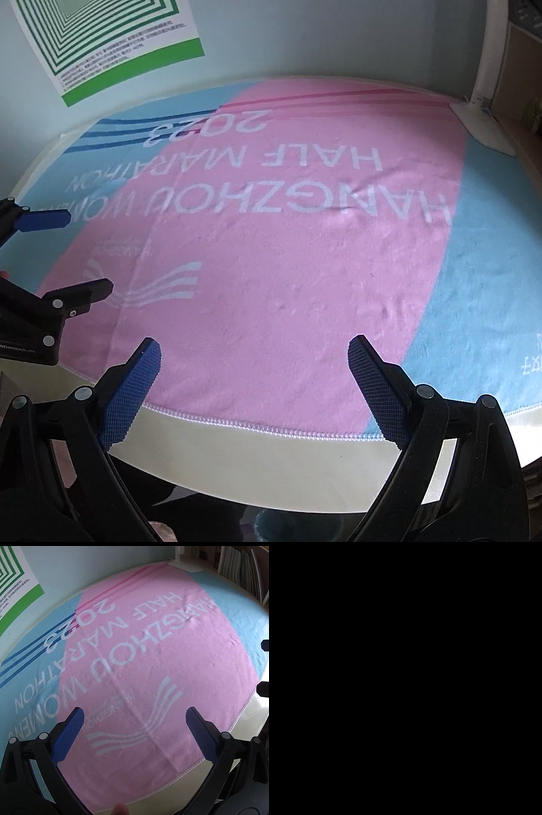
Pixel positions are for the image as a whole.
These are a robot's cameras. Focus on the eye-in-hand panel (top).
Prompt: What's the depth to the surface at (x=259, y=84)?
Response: 0.419 m

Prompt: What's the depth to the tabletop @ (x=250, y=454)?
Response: 0.160 m

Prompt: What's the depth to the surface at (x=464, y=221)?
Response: 0.226 m

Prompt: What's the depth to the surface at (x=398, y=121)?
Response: 0.318 m

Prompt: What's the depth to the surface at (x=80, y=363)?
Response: 0.204 m

